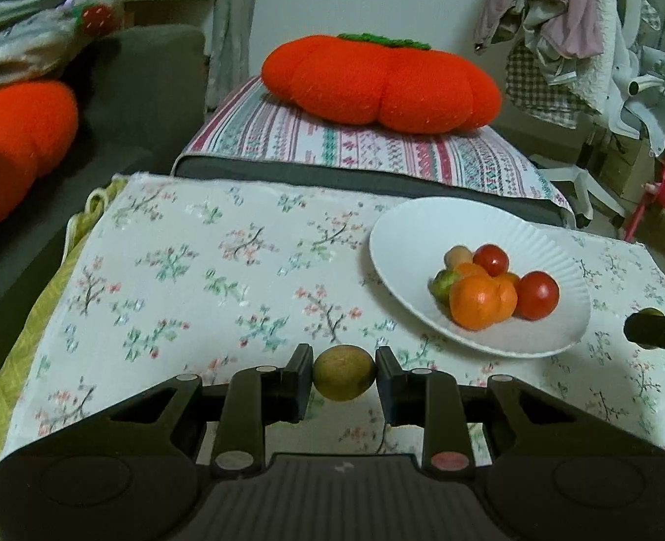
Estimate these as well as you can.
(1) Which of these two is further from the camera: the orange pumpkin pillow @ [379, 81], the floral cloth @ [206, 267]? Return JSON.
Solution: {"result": "orange pumpkin pillow"}
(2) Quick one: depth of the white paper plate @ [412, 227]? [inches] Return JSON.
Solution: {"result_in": 13.7}
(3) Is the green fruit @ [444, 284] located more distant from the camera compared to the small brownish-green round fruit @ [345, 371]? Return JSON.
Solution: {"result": true}
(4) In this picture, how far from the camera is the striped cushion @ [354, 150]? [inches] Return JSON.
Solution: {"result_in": 17.1}
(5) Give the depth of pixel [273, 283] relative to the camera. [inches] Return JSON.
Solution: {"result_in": 12.1}
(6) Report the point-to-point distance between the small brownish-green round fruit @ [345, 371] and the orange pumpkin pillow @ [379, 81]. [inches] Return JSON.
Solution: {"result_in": 15.0}
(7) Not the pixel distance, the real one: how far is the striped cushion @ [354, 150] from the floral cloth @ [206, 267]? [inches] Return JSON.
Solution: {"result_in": 9.3}
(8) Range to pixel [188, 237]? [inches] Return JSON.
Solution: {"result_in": 12.9}
